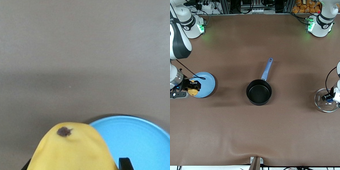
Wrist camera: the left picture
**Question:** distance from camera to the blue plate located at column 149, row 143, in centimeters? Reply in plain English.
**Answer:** The blue plate located at column 149, row 143 appears at a camera distance of 36.2 centimeters.

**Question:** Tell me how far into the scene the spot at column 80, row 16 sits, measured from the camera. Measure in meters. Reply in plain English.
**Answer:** From the viewpoint of this photo, the spot at column 80, row 16 is 0.358 meters away.

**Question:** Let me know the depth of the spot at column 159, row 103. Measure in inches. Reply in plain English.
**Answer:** From where the picture was taken, the spot at column 159, row 103 is about 14.0 inches away.

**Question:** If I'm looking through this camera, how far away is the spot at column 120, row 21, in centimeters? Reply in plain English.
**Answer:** From the lens, the spot at column 120, row 21 is about 34.9 centimeters away.

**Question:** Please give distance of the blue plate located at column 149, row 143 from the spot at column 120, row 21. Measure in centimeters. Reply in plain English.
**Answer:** The estimated distance from the spot at column 120, row 21 to the blue plate located at column 149, row 143 is 20.3 centimeters.

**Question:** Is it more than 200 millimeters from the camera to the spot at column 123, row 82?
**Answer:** Yes.

